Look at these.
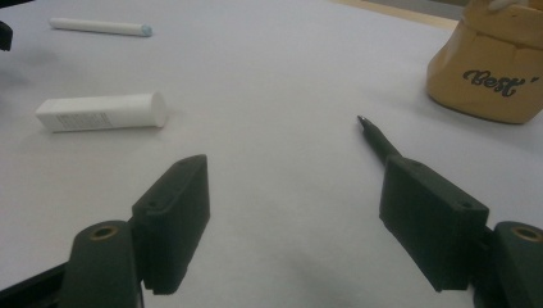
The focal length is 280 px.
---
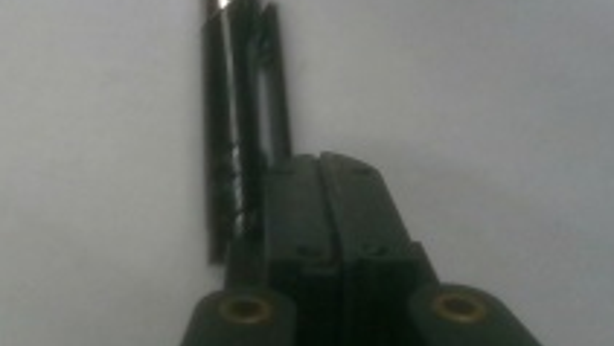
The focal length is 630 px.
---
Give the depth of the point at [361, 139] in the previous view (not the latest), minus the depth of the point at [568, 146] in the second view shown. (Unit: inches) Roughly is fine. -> 3 inches.
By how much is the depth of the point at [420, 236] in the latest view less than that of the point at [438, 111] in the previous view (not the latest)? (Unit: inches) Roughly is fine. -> 4 inches.
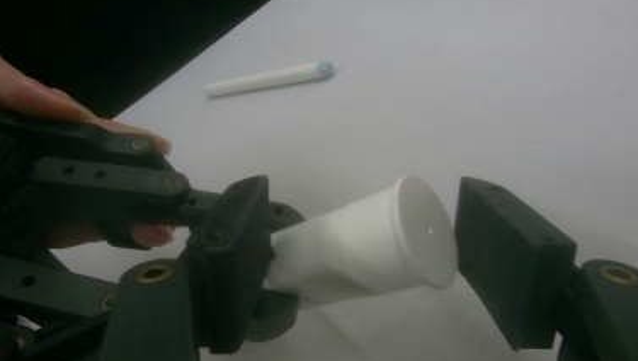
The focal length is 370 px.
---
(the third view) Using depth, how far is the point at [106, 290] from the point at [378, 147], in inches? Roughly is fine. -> ~6 inches.
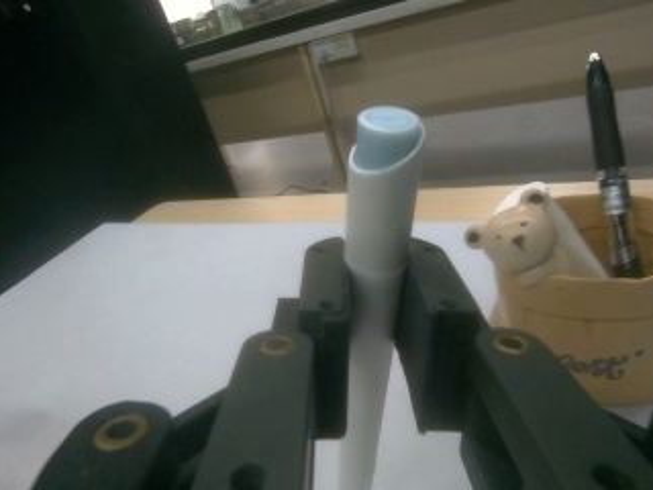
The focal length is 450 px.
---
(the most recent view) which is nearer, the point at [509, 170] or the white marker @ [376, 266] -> The white marker @ [376, 266].
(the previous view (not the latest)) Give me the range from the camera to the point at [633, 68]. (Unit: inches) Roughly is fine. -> ~6 inches.
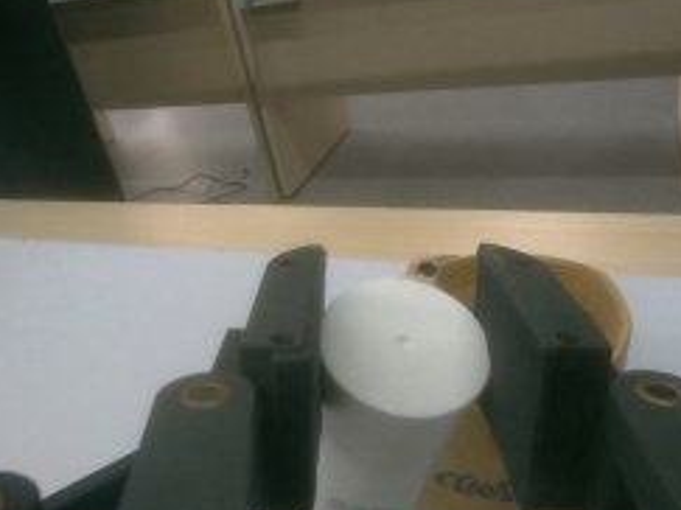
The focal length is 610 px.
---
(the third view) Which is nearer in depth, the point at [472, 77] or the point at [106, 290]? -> The point at [106, 290].
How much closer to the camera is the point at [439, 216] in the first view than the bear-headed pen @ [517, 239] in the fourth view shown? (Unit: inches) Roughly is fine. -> 4 inches.
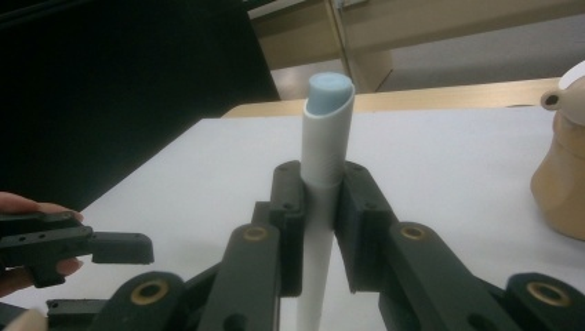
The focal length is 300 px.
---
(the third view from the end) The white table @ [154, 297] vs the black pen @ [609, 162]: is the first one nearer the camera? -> No.
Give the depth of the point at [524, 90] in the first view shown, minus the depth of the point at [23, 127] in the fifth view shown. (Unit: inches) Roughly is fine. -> -46 inches.
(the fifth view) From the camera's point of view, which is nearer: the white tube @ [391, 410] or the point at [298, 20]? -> The white tube @ [391, 410].
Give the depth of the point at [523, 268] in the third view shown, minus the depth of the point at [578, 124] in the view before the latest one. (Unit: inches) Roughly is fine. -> -77 inches.
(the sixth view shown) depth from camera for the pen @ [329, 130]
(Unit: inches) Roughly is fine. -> ~3 inches.
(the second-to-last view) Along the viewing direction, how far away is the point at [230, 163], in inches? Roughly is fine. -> ~89 inches.
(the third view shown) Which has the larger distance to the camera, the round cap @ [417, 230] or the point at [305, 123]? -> The point at [305, 123].
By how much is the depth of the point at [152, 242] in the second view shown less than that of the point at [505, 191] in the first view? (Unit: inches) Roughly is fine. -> 2 inches.
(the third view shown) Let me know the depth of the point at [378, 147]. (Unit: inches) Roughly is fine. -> ~8 inches.
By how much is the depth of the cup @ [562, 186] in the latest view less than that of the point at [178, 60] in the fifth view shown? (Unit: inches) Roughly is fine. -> 64 inches.
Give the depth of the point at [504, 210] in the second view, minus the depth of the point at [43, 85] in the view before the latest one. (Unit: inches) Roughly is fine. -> -48 inches.
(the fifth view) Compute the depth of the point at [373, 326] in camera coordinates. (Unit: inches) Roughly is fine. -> ~4 inches.
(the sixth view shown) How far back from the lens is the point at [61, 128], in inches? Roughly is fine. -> ~32 inches.
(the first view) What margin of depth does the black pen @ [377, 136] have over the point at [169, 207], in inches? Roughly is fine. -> ~5 inches.
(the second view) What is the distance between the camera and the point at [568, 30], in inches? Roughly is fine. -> ~5 inches.
